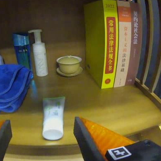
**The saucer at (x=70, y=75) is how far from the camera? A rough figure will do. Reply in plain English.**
The depth of the saucer at (x=70, y=75) is 45 cm.

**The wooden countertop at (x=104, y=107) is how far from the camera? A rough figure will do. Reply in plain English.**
The depth of the wooden countertop at (x=104, y=107) is 32 cm.

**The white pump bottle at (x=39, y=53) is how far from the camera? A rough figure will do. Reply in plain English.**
The depth of the white pump bottle at (x=39, y=53) is 42 cm.

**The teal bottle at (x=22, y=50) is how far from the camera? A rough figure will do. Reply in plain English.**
The depth of the teal bottle at (x=22, y=50) is 38 cm.

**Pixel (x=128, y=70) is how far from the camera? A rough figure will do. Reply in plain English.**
The depth of pixel (x=128, y=70) is 38 cm.

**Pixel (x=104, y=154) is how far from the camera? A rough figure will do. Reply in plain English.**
The depth of pixel (x=104, y=154) is 8 cm.

